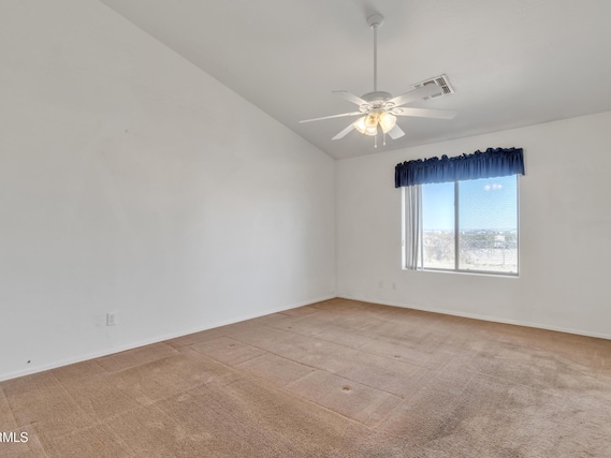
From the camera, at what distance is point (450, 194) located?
5350 mm

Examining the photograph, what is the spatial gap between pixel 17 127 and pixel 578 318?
21.6 feet

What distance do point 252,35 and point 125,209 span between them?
241cm

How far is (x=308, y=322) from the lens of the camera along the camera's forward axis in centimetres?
473

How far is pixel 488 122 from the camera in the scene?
4.56 metres

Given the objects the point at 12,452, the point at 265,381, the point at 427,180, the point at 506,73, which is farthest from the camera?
the point at 427,180

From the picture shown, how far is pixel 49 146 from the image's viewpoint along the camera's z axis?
10.2 ft

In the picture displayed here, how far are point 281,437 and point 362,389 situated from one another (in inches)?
35.5

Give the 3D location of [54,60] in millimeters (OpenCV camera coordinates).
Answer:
(-2498, -1673, 3136)

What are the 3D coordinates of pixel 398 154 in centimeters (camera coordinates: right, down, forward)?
(163, -130, 573)

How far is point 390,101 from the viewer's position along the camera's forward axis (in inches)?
101

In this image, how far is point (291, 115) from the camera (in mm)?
5101

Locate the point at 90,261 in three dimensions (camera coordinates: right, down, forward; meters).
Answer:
(-2.27, 0.34, 3.35)

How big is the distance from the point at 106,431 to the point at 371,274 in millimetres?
4737

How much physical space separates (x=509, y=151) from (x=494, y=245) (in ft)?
4.43

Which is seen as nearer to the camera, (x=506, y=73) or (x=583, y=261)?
(x=506, y=73)

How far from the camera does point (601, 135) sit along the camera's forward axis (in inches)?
160

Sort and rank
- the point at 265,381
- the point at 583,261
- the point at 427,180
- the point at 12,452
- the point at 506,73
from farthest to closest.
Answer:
the point at 427,180, the point at 583,261, the point at 506,73, the point at 265,381, the point at 12,452

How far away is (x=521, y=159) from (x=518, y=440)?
370 centimetres

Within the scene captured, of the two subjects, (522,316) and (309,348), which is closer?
(309,348)

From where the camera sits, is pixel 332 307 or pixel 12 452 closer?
pixel 12 452

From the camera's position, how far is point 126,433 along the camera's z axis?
2.08 m

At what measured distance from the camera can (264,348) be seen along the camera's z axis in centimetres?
368
